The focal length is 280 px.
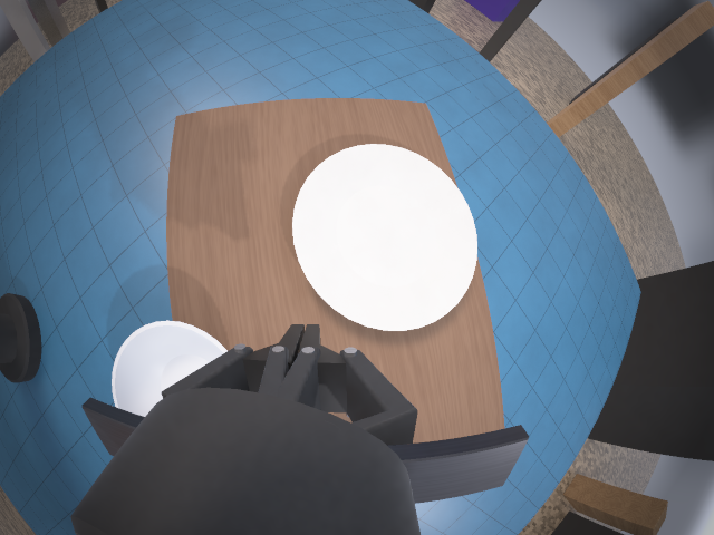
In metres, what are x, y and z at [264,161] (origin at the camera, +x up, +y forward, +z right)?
(0.093, 0.225, -0.081)

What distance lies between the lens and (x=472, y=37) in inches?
61.15

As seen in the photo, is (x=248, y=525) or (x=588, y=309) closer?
(x=248, y=525)

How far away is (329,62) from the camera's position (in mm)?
268

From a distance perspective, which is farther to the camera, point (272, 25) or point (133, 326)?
point (272, 25)

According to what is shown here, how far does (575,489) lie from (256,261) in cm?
210.8

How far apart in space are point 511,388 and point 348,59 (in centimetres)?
41.6

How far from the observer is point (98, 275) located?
17.1 centimetres

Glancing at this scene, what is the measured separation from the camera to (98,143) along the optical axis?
0.19m

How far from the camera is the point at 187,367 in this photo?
0.18m

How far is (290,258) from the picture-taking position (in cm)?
21.5

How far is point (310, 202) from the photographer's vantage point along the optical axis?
0.693 ft

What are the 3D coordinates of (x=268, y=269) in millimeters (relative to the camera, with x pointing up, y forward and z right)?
(-1, 209, -68)

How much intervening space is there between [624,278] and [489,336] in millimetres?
368

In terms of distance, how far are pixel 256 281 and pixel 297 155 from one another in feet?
0.38

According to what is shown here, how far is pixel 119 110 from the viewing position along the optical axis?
0.650 feet

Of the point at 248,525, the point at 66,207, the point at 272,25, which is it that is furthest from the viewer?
the point at 272,25
